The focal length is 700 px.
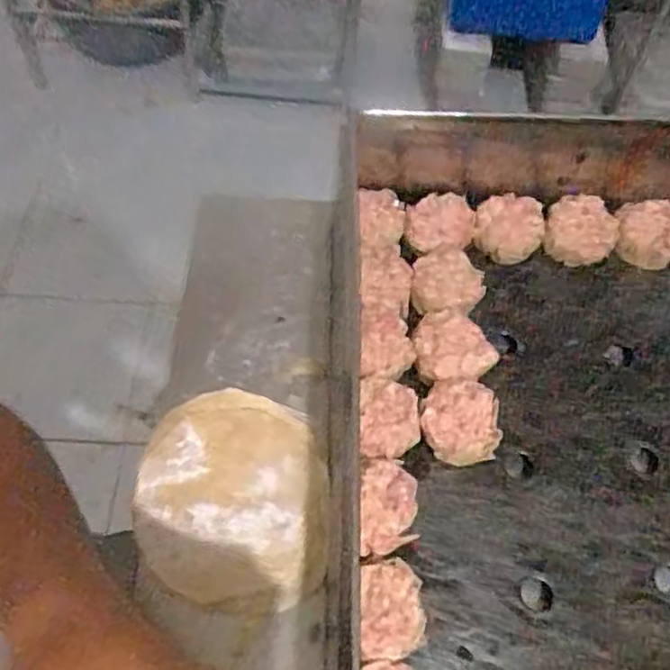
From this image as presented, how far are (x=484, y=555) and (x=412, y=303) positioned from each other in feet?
0.455

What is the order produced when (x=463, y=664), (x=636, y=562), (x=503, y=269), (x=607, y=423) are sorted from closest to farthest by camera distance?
(x=463, y=664)
(x=636, y=562)
(x=607, y=423)
(x=503, y=269)

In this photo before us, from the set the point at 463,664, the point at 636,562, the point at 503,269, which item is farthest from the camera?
the point at 503,269

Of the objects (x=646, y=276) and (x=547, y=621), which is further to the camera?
(x=646, y=276)

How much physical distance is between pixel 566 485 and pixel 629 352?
9.4 centimetres

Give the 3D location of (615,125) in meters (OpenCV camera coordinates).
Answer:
(0.155, -0.116, 0.388)

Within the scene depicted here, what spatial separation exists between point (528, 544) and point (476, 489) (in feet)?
0.116

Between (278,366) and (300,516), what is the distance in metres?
0.093

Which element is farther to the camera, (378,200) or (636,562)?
(378,200)

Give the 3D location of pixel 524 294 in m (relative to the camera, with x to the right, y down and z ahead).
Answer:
(0.112, -0.024, 0.415)

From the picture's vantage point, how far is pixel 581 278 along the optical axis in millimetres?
422

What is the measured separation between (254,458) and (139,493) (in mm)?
60

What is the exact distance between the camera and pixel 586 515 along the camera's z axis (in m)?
0.354

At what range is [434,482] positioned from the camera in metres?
0.351

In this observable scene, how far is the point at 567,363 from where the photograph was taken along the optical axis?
0.399 m

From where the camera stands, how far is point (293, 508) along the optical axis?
1.140 feet

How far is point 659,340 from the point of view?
0.408 m

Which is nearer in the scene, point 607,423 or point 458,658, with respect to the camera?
point 458,658

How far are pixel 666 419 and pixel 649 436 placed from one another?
0.015 m

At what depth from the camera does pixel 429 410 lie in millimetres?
347

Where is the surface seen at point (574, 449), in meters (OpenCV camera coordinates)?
(0.127, 0.061, 0.373)

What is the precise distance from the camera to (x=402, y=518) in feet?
1.037

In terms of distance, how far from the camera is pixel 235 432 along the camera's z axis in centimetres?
37.1
